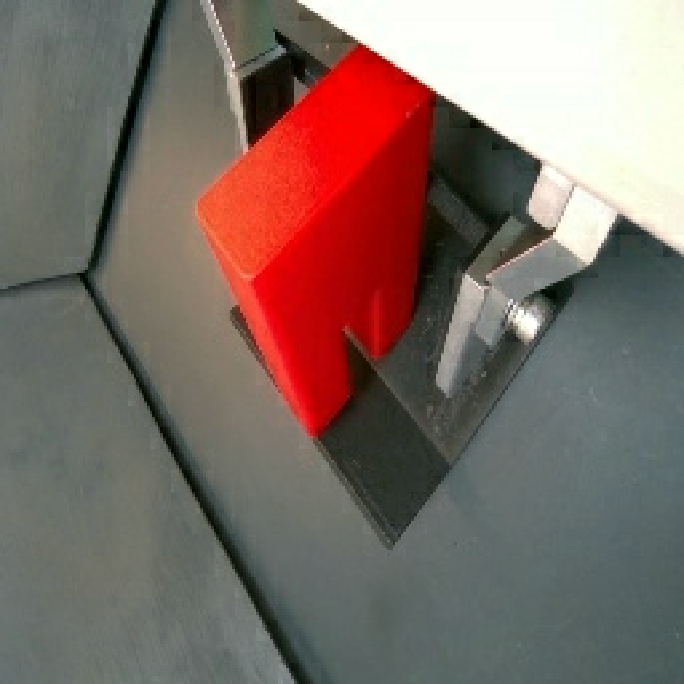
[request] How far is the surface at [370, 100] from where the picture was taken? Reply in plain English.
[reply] 10.7 cm, roughly.
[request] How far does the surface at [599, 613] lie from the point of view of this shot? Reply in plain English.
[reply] Estimated at 17.0 cm.
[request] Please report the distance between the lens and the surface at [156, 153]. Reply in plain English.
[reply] I'd estimate 30.2 cm.
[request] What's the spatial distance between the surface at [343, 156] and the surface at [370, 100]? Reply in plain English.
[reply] ~1.5 cm
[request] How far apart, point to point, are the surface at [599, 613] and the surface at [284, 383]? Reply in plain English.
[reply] 14.8 cm
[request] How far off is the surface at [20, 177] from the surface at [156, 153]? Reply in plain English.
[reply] About 11.6 cm, straight-line.
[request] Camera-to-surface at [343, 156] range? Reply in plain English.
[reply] It's about 10.2 cm away.
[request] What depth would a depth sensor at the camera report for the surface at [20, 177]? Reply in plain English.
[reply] Close to 32.1 cm.
